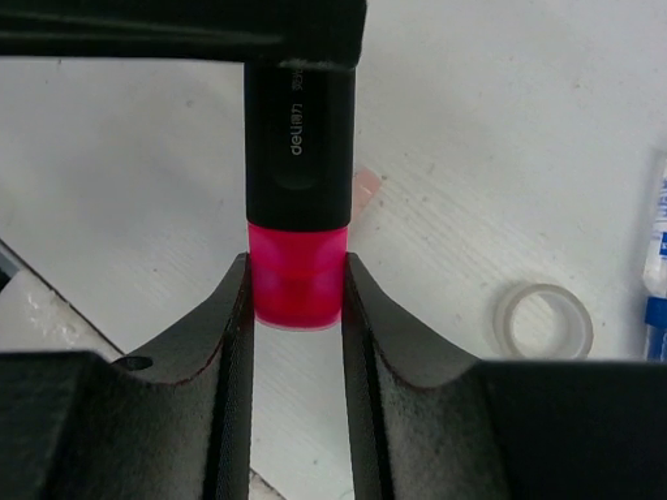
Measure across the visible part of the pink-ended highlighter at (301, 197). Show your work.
True size: about 2.6 cm
Endpoints: (246, 197), (351, 197)
Apparent size = 351 - 246 = 105 px
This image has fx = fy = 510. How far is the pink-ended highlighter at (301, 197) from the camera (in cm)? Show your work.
Depth = focal length * true size / apparent size = 510 * 2.6 / 105 = 12.6 cm
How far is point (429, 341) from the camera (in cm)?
8.5
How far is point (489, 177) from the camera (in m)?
0.316
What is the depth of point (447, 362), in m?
0.074
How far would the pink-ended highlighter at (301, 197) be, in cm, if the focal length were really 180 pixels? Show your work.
Depth = focal length * true size / apparent size = 180 * 2.6 / 105 = 4.5 cm
